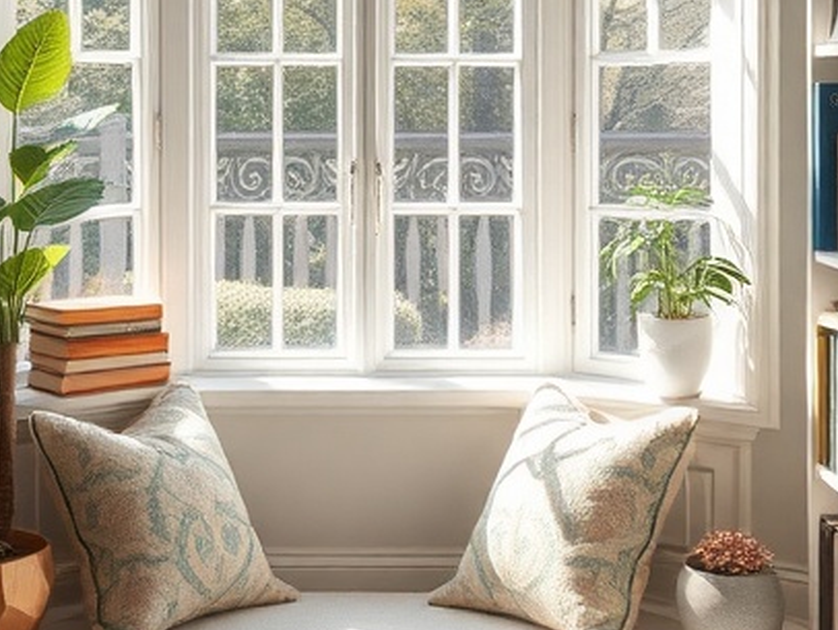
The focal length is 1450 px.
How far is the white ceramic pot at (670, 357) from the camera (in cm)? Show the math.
Endpoints: (675, 318), (675, 403)
Physical span ≈ 20.1 cm
Span in pixels = 403 − 318 = 85 px
Depth = focal length × physical span / span in pixels = 1450 × 20.1 / 85 = 342.9 cm
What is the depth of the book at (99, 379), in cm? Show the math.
Endpoints: (27, 383), (169, 376)
Physical span ≈ 34.0 cm
Span in pixels = √((169 − 27)² + (383 − 376)²) = 142 px
Depth = focal length × physical span / span in pixels = 1450 × 34.0 / 142 = 347.2 cm
